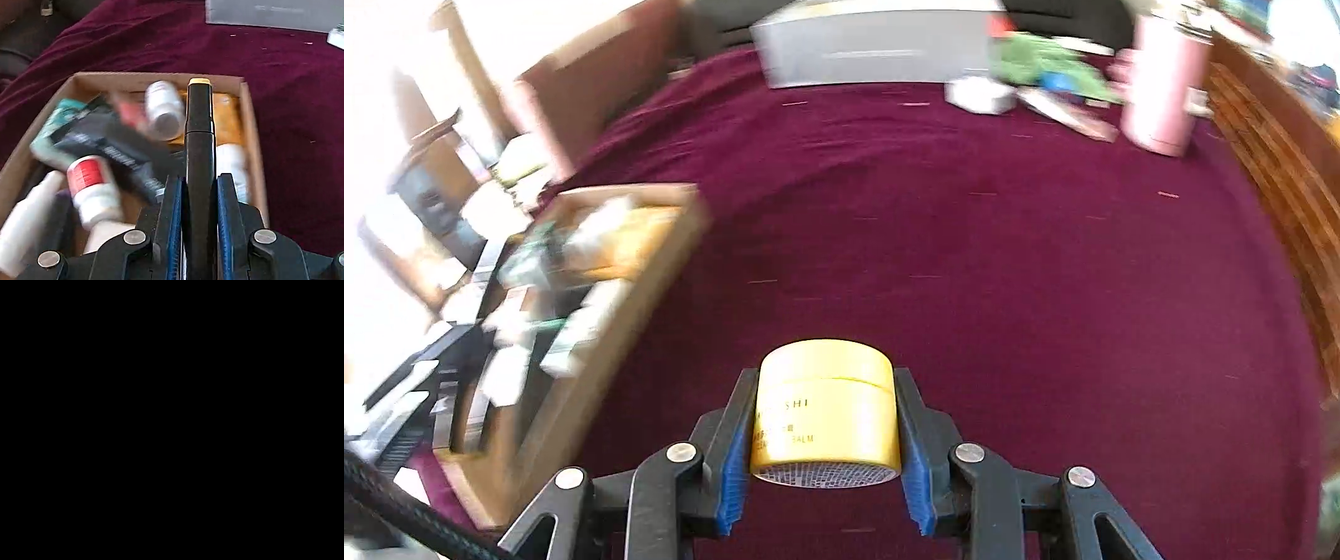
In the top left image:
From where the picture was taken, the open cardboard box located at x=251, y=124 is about 240mm away.
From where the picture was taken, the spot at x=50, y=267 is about 68mm away.
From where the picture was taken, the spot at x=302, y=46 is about 435mm away.
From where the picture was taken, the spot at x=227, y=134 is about 253mm away.
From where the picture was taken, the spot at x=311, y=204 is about 215mm away.
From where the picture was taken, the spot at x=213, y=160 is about 125mm away.
